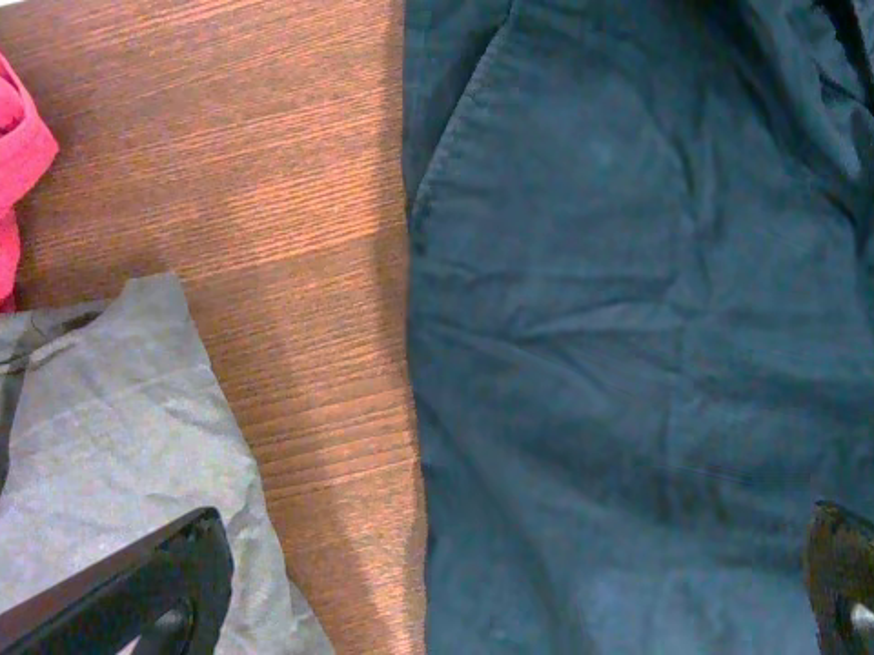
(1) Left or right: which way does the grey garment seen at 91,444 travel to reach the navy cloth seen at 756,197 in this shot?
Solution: right
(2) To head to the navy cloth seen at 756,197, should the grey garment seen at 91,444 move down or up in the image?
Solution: up
